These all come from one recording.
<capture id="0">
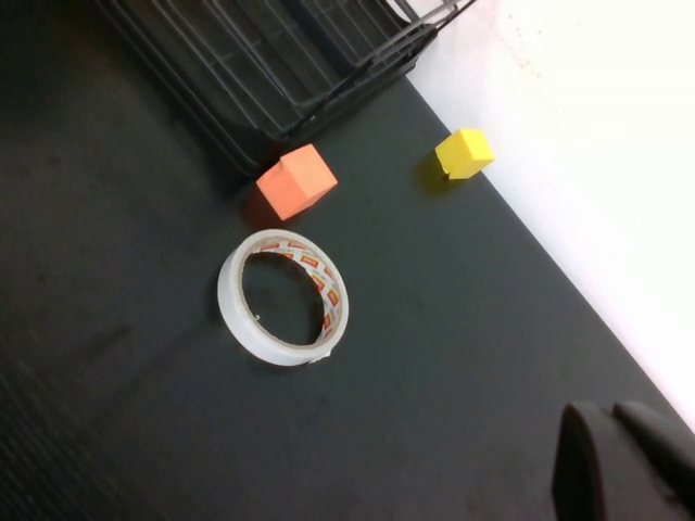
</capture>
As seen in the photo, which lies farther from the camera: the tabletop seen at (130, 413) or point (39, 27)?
Point (39, 27).
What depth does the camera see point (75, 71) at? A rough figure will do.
Around 0.45 m.
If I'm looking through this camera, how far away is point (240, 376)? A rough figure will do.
Around 0.43 m.
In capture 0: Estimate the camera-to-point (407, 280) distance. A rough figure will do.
Around 0.57 m.
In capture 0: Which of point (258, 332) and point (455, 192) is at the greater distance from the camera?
Point (455, 192).
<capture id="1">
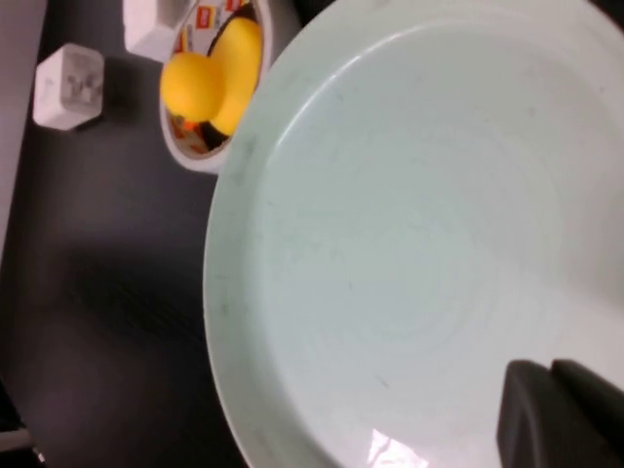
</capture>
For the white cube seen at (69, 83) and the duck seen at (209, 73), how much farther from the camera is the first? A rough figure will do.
Around 0.14 m.
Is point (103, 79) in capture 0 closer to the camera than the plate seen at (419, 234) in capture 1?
No.
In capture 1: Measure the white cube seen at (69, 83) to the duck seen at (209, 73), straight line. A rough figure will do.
Around 0.18 m.
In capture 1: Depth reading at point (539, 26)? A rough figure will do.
Around 0.19 m.
